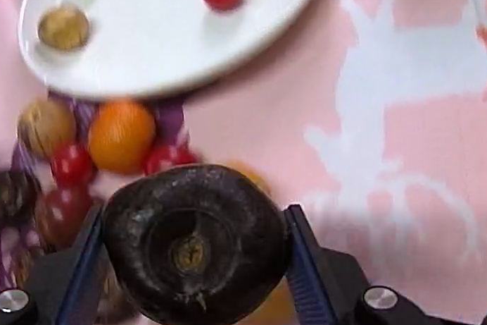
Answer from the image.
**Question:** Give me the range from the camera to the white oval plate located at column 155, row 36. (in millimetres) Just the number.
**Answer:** 319

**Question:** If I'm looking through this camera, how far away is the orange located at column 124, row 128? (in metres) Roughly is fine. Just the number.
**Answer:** 0.24

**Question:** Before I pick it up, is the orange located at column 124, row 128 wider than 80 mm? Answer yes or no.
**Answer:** no

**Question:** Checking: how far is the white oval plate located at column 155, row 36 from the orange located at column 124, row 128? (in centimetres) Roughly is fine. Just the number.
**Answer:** 10

